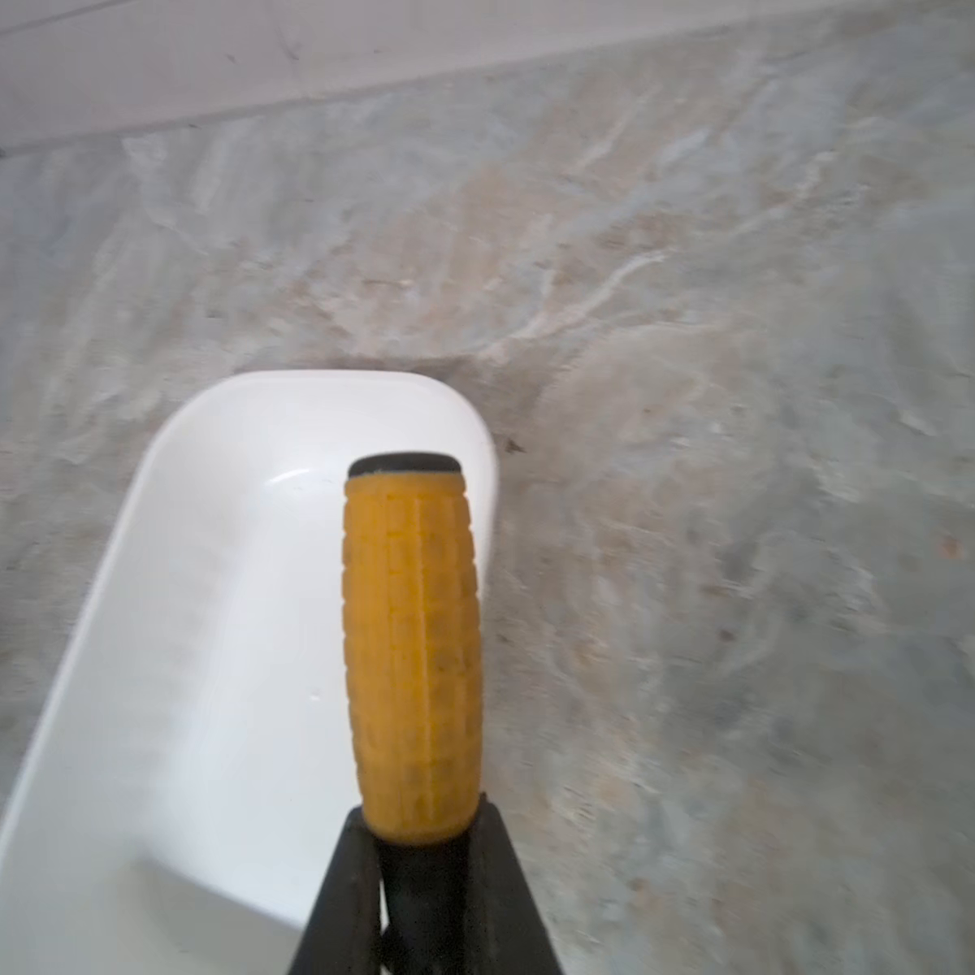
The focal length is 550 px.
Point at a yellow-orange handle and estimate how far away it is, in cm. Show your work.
Location: (414, 733)
Endpoints: (345, 652), (479, 647)
Apparent size = sqrt((479 - 345)^2 + (652 - 647)^2) = 134 px
Physical size ≈ 1.7 cm
Distance = focal length * physical size / apparent size = 550 * 1.7 / 134 = 7.0 cm
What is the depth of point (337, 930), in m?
0.06
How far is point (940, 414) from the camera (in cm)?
22.2
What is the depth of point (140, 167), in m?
0.48
